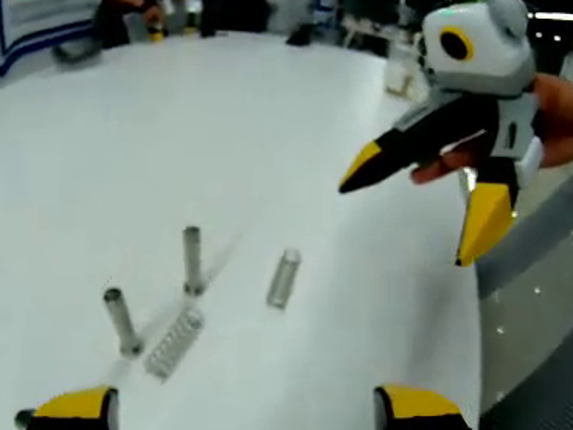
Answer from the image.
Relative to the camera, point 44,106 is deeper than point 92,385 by 356 millimetres.
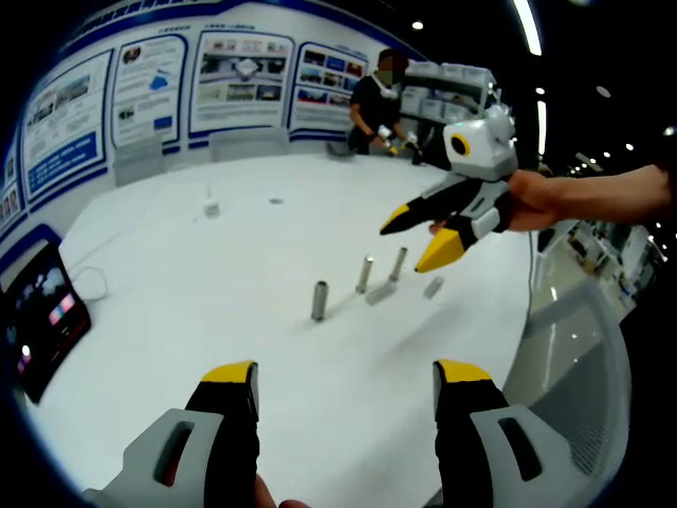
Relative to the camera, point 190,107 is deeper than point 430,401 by 1062 millimetres.
